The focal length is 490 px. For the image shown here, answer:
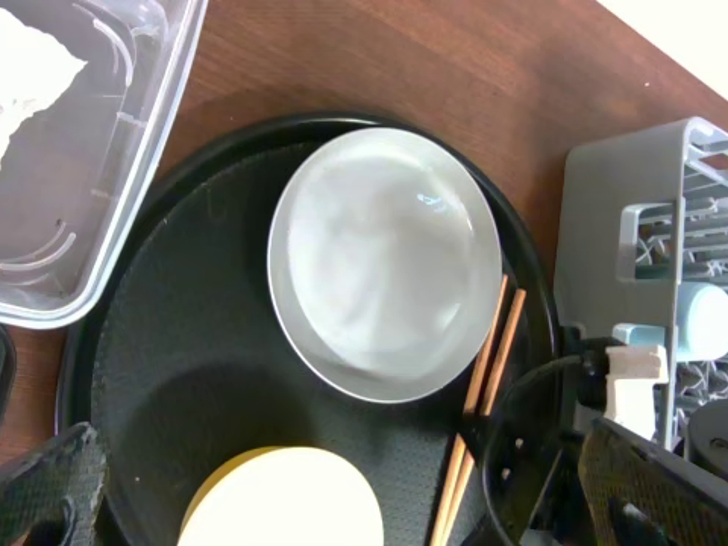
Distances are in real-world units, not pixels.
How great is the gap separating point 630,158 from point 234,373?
0.36 meters

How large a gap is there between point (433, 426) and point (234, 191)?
0.22 meters

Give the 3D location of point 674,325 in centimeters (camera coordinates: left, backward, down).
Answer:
(-22.1, -35.6, 3.7)

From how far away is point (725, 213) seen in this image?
0.53 metres

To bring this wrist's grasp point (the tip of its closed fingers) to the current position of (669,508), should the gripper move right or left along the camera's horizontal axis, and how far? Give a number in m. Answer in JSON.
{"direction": "right", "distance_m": 0.048}

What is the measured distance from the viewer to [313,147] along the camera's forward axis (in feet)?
1.10

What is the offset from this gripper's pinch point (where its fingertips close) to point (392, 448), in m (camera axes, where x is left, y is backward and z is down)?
(-0.024, -0.258, 0.092)

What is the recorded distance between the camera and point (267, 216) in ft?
1.04

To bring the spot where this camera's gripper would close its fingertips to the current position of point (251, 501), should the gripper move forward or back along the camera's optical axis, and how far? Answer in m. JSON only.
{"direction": "forward", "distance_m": 0.161}

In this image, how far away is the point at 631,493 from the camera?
81mm

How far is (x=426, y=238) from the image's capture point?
0.38m

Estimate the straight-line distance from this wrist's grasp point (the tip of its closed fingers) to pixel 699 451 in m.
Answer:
0.17

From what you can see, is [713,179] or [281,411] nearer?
[281,411]

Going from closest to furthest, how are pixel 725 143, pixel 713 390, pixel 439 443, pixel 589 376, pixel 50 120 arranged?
pixel 50 120 < pixel 589 376 < pixel 439 443 < pixel 725 143 < pixel 713 390

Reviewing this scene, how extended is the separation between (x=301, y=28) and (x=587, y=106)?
302 mm

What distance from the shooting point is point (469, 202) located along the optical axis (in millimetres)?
383

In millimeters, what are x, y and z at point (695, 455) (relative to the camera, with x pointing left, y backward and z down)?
(-132, -198, 73)

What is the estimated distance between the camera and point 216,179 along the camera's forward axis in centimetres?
29.9

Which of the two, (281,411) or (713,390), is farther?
(713,390)

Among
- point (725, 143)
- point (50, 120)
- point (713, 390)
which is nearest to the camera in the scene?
point (50, 120)

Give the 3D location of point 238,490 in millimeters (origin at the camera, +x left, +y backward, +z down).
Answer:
(65, -252, 113)

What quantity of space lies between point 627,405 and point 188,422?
0.847 ft

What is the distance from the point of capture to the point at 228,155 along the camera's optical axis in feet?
0.97

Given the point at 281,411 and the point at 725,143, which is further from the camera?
the point at 725,143

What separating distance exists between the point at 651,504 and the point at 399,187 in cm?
30.3

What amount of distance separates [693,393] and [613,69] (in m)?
0.34

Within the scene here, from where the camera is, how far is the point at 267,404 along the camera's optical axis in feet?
1.02
